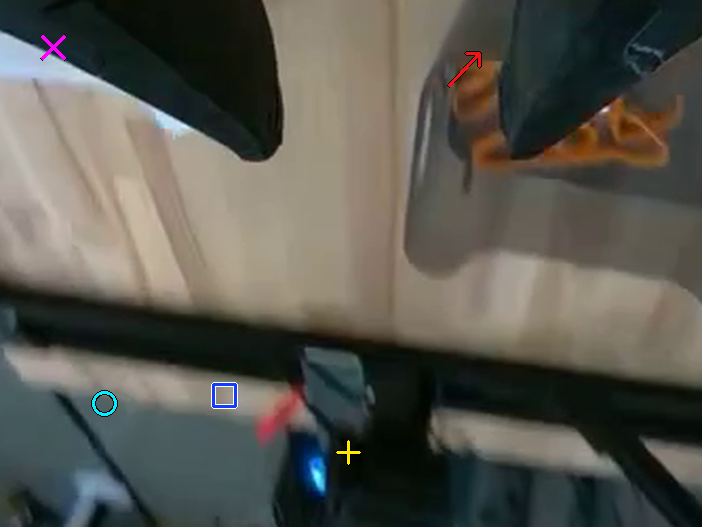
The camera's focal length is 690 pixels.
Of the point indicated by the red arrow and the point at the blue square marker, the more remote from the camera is the point at the blue square marker.
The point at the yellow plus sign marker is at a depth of 51.3 cm.
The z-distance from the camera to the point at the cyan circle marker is 304.3 cm.
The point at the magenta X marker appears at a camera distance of 7.4 cm.
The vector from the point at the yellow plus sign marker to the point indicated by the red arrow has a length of 34.7 cm.
